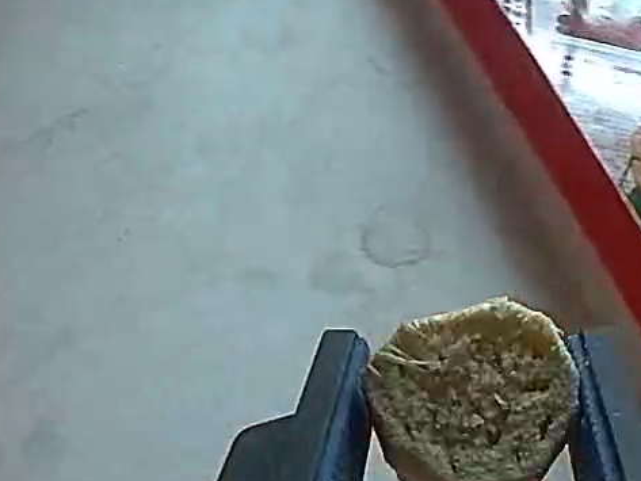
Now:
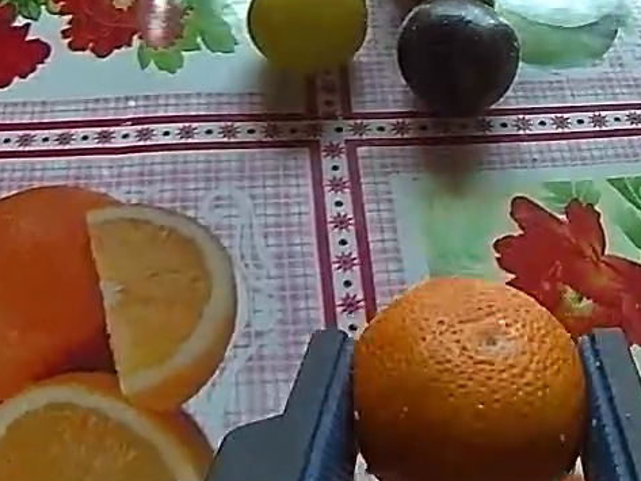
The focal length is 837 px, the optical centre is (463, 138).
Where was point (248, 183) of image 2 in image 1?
out of view
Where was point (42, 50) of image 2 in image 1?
out of view
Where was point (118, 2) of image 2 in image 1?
out of view
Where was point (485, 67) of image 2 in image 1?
out of view
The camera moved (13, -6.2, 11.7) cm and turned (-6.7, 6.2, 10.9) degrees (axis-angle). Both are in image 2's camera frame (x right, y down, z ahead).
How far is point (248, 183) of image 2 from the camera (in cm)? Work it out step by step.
Match in image 1: out of view, so can't triangulate
Depth by eye ≈ 17.3 cm
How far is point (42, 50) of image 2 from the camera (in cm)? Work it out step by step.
Match in image 1: out of view, so can't triangulate
Depth by eye ≈ 18.5 cm
